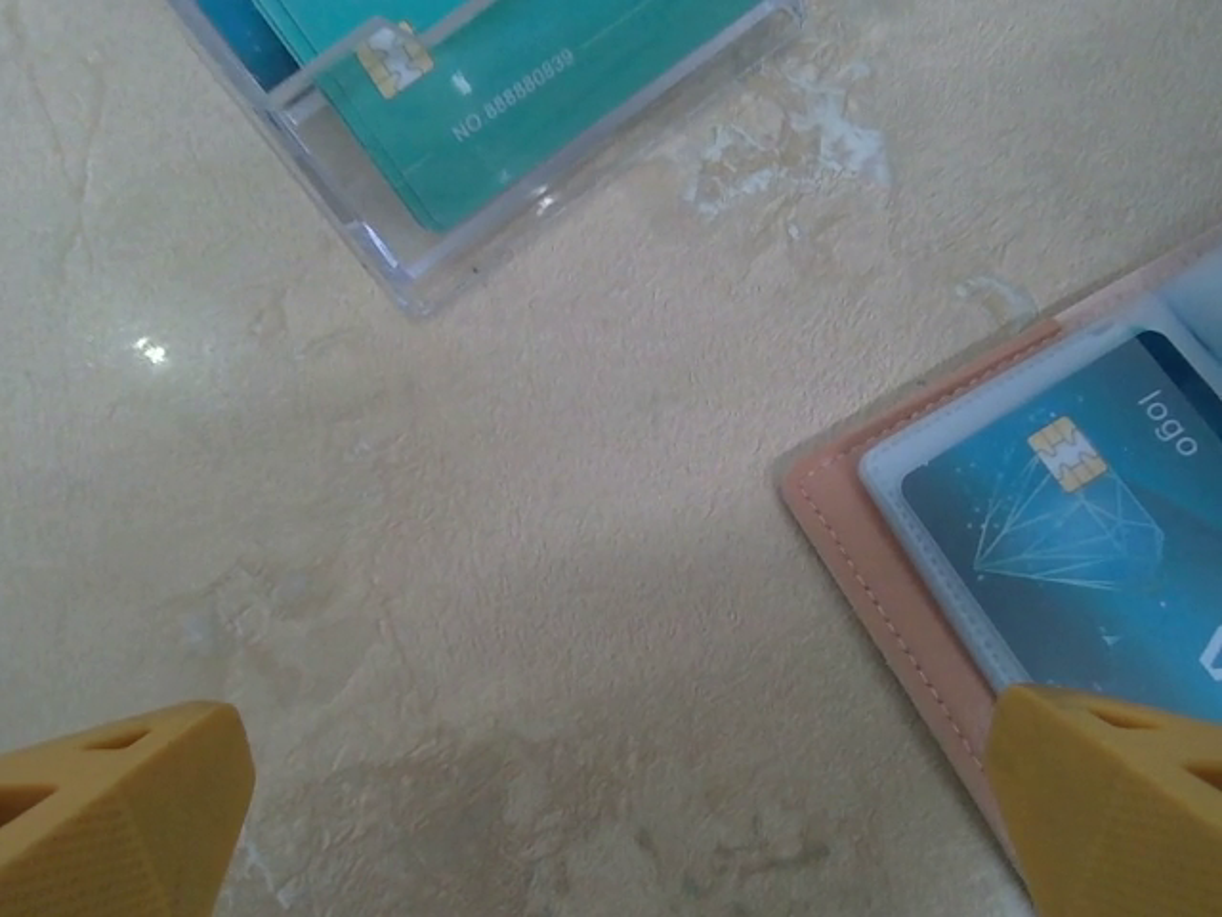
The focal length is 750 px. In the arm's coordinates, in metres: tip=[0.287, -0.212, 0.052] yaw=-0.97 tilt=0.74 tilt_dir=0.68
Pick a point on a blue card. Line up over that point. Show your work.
Blue card: pixel (1089, 518)
Going straight down, the gripper lands at: (624, 710)
Error right in the image ~ 0.076 m
Error up in the image ~ 0.031 m
Image right, in the arm's axes = (cos(yaw), sin(yaw)) = (cos(-0.97), sin(-0.97)) = (0.565, -0.825)
Image up, in the arm's axes = (-sin(yaw), cos(yaw)) = (0.825, 0.565)
Move = error right * image right + error up * image up = 0.076 * (0.565, -0.825) + 0.031 * (0.825, 0.565) = (0.069, -0.045) m
New position = tip + move = (0.287, -0.212) + (0.069, -0.045) = (0.356, -0.257) m
Length of the move = sqrt(0.069**2 + (-0.045)**2) = 0.082 m
Lined up already (within 0.02 m)? 0.082 >= 0.02, so no
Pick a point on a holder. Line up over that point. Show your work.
Holder: pixel (898, 595)
Going straight down, the gripper lands at: (624, 710)
Error right in the image ~ 0.047 m
Error up in the image ~ 0.020 m
Image right, in the arm's axes = (cos(yaw), sin(yaw)) = (cos(-0.97), sin(-0.97)) = (0.565, -0.825)
Image up, in the arm's axes = (-sin(yaw), cos(yaw)) = (0.825, 0.565)
Move = error right * image right + error up * image up = 0.047 * (0.565, -0.825) + 0.020 * (0.825, 0.565) = (0.043, -0.027) m
New position = tip + move = (0.287, -0.212) + (0.043, -0.027) = (0.330, -0.239) m
Length of the move = sqrt(0.043**2 + (-0.027)**2) = 0.051 m
Lined up already (within 0.02 m)? 0.051 >= 0.02, so no
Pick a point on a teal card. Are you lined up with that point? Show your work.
Teal card: pixel (537, 98)
Going straight down, the gripper lands at: (624, 710)
Error right in the image ~ -0.015 m
Error up in the image ~ 0.109 m
Image right, in the arm's axes = (cos(yaw), sin(yaw)) = (cos(-0.97), sin(-0.97)) = (0.565, -0.825)
Image up, in the arm's axes = (-sin(yaw), cos(yaw)) = (0.825, 0.565)
Move = error right * image right + error up * image up = -0.015 * (0.565, -0.825) + 0.109 * (0.825, 0.565) = (0.081, 0.074) m
New position = tip + move = (0.287, -0.212) + (0.081, 0.074) = (0.368, -0.138) m
Length of the move = sqrt(0.081**2 + 0.074**2) = 0.110 m
Lined up (within 0.02 m)? 0.110 >= 0.02, so no
